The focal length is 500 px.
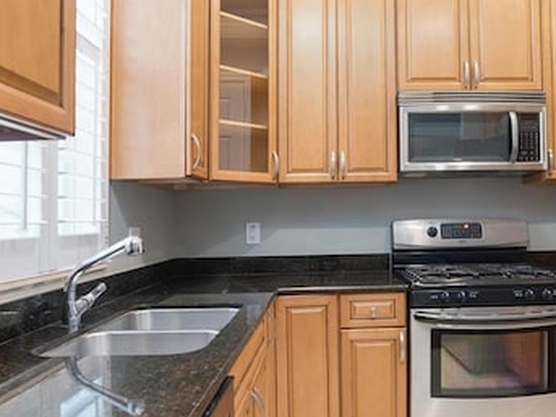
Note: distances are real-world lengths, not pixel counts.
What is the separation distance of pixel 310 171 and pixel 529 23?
1.36 meters

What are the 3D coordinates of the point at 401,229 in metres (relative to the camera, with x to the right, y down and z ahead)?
(0.70, 0.12, 2.73)

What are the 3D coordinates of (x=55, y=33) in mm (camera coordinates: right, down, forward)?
(-403, -323, 1002)

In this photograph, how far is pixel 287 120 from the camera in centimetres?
257

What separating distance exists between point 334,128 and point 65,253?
1.39 meters

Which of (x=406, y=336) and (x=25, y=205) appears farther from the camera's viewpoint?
(x=406, y=336)

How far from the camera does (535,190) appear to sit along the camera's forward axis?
8.95 feet

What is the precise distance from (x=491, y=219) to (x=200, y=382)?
220 centimetres

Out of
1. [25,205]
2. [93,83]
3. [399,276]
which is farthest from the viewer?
[399,276]

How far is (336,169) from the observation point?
254 centimetres

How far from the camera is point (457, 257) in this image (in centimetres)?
272

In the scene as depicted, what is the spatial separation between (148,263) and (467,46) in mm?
1921

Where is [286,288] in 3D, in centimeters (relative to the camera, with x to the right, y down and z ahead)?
(5, 37, 229)

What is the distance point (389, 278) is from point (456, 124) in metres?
0.85

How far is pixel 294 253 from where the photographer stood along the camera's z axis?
288cm

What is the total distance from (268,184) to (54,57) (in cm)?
161

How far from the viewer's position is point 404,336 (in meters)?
2.20

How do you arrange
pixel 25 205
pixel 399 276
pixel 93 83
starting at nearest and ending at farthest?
pixel 25 205 → pixel 93 83 → pixel 399 276

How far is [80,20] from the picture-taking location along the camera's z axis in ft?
6.16

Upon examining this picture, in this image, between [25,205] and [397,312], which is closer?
[25,205]

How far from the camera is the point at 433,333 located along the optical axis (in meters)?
2.16

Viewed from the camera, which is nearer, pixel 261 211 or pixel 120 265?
pixel 120 265

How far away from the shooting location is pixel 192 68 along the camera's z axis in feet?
6.92
